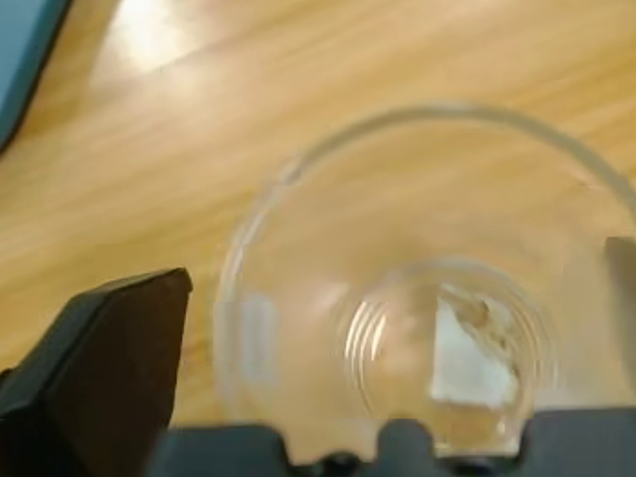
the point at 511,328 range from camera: 15 cm
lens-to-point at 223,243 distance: 19 cm
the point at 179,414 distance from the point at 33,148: 11 cm
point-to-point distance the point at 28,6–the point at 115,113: 6 cm
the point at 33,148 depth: 22 cm
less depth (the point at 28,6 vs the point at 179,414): The point at 179,414
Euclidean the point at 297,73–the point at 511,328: 12 cm
